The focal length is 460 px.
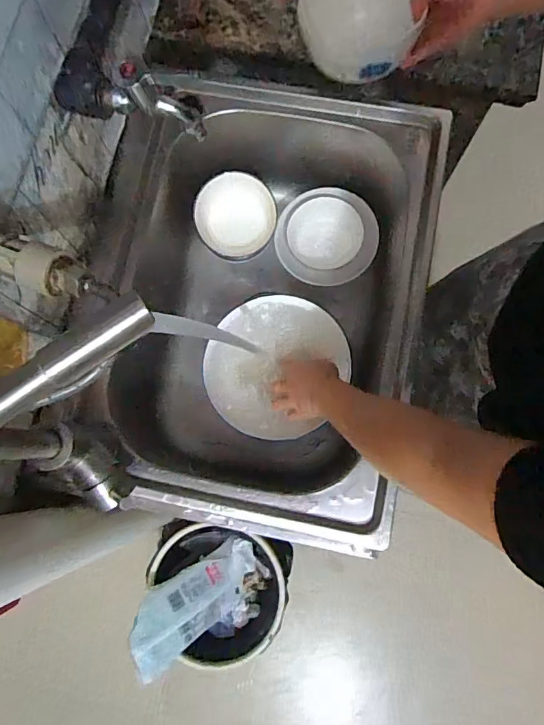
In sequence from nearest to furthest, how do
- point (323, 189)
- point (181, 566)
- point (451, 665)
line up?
point (323, 189) < point (181, 566) < point (451, 665)

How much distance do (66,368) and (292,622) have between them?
101.2 centimetres

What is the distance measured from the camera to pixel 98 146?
1.714 ft

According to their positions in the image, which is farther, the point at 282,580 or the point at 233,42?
the point at 282,580

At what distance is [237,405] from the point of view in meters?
0.60

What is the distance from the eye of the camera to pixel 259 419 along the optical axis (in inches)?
23.38

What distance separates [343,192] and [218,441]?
0.41m

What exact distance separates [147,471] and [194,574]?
0.46 meters

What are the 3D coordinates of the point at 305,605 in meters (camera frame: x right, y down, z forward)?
(0.079, 0.576, 1.085)

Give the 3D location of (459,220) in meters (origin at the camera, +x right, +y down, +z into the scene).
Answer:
(0.331, -0.252, 0.811)

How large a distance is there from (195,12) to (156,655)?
0.95 metres

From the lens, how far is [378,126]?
0.57 m

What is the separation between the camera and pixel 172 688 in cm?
111.0

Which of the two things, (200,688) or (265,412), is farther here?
(200,688)

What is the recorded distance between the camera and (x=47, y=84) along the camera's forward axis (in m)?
0.41

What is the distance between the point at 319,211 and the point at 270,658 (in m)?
0.98

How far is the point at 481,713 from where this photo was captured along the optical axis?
0.96m

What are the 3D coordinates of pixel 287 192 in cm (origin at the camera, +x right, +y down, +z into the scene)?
(2.4, -26.7, 72.1)

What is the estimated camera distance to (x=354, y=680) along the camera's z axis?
3.460 feet

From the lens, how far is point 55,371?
0.27 meters

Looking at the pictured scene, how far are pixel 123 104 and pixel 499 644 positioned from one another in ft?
4.20

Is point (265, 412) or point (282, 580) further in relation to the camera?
point (282, 580)

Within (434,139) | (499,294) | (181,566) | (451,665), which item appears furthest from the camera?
(451,665)
